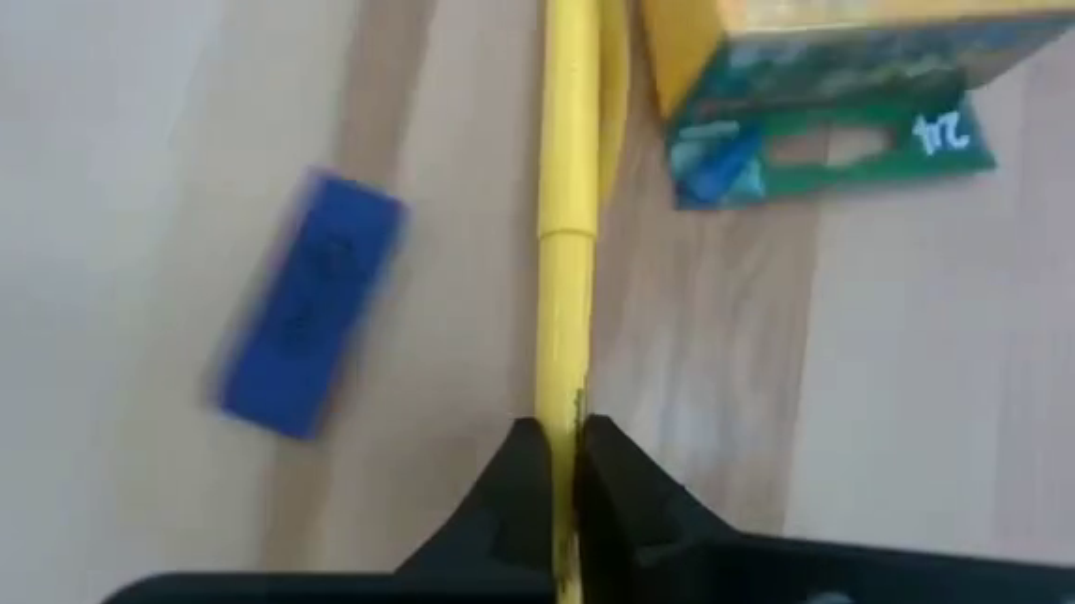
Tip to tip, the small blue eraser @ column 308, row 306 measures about 1.9 inches.
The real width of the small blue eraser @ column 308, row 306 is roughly 0.7 inches.
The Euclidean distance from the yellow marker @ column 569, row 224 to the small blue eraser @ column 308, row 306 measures 1.9 inches.
